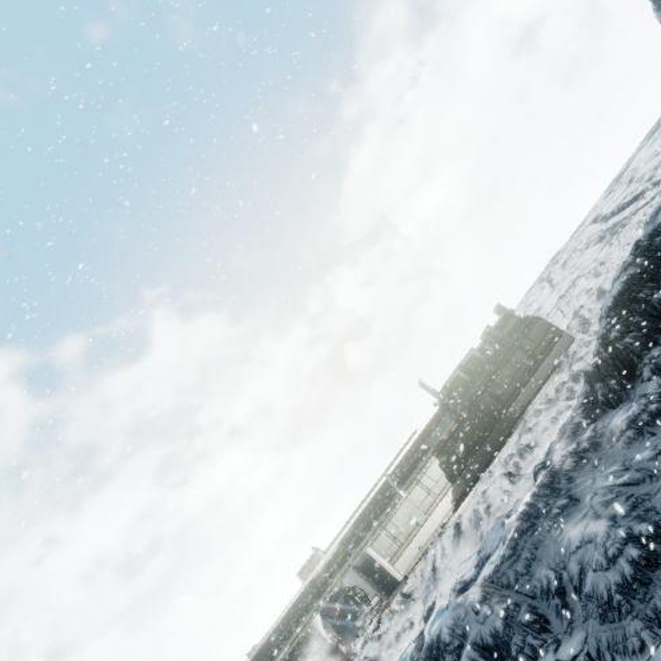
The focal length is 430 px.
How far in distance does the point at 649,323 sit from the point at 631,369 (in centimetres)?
164

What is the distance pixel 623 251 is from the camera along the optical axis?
3210 cm

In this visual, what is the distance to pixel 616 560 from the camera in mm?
7796

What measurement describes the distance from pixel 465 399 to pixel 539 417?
4971 mm

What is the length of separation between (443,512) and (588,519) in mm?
17180

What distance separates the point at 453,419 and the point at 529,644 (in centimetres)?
1897

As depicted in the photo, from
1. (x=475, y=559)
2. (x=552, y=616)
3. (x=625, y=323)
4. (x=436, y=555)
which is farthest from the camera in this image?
(x=436, y=555)

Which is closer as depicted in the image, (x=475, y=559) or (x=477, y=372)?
(x=475, y=559)

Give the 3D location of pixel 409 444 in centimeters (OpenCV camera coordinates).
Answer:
(572, 812, 2986)

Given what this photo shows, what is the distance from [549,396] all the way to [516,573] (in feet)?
53.8

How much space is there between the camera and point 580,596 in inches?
336

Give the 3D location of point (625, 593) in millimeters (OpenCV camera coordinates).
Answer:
(5266, 4683, 7333)

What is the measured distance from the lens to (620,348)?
47.2ft

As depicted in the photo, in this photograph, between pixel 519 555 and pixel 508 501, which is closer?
pixel 519 555

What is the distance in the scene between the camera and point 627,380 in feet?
45.6

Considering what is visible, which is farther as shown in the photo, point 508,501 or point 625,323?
point 508,501

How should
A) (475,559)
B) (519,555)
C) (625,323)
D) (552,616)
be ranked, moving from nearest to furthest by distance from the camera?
(552,616) → (519,555) → (625,323) → (475,559)

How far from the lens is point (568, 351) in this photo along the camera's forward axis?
26250mm

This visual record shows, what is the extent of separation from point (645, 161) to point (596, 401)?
147ft

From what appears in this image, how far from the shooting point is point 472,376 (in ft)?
90.3

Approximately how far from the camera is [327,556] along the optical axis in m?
29.0

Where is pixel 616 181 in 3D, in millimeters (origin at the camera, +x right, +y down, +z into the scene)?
(35952, -18492, 53870)

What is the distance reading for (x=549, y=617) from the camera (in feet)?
29.5
